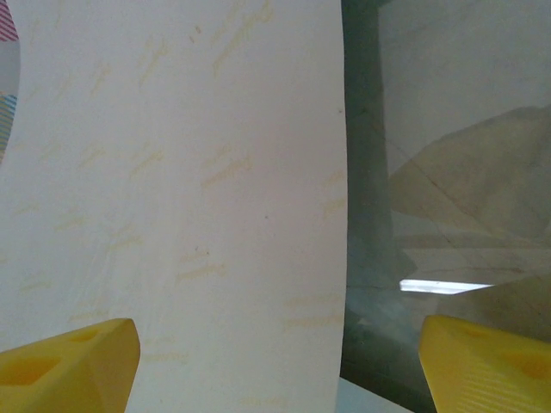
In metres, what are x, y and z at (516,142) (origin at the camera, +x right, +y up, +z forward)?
(0.053, 0.014, 0.073)

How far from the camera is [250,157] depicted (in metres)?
0.135

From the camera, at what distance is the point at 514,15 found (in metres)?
0.066

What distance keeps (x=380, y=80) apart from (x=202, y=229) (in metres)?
0.102

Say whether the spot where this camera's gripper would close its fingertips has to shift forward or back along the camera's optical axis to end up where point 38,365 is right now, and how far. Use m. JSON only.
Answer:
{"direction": "back", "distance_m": 0.021}

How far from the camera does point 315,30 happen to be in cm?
10.4

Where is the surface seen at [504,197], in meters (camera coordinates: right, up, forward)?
(0.054, 0.002, 0.078)

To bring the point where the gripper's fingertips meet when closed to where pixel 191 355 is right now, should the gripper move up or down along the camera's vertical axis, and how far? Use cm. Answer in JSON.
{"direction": "down", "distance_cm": 3.9}

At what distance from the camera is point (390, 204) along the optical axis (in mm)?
105

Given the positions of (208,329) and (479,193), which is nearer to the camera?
(479,193)

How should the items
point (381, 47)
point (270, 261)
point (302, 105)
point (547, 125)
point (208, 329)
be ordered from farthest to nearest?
point (208, 329), point (270, 261), point (302, 105), point (381, 47), point (547, 125)

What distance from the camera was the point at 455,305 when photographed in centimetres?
9.8

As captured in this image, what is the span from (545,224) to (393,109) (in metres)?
0.045

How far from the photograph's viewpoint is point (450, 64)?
0.078m

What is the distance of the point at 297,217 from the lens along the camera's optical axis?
0.410ft

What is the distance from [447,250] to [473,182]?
0.022 meters

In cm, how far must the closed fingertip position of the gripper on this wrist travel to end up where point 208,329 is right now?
7.7

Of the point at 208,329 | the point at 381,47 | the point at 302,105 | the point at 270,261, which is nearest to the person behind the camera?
the point at 381,47

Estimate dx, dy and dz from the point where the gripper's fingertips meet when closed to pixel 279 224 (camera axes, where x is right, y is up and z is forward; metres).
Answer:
(0.002, 0.029, 0.038)

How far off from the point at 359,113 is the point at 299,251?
2.13 inches

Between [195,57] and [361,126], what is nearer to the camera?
[361,126]

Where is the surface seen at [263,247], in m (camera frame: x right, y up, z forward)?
(-0.003, -0.016, 0.137)

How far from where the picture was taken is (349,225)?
0.122 m

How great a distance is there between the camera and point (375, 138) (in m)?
0.101

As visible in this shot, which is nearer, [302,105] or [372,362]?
[302,105]

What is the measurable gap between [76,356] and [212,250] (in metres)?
0.089
